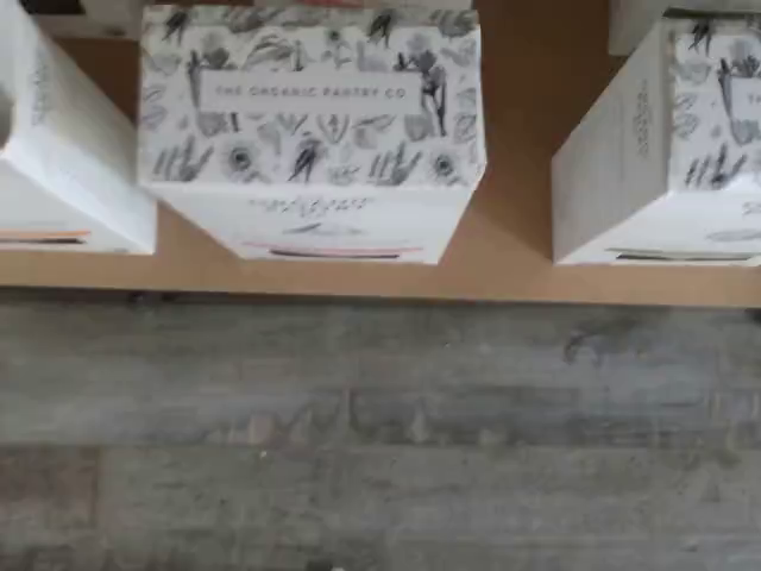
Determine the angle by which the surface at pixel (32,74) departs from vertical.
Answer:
1°
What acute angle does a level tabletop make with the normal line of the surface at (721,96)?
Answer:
87°
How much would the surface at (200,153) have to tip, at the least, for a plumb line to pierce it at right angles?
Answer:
6°
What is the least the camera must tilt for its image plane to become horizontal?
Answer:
6°
